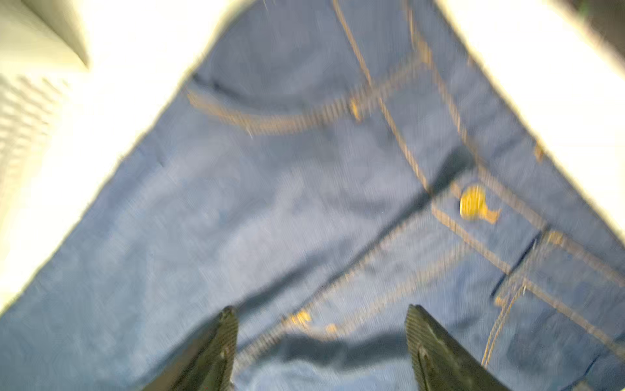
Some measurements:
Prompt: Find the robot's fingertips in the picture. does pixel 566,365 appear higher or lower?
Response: lower

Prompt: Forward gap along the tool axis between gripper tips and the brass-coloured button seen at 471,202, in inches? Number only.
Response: 3

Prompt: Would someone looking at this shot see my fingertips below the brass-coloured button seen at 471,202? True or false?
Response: true

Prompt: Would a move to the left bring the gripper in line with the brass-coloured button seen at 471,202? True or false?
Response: false

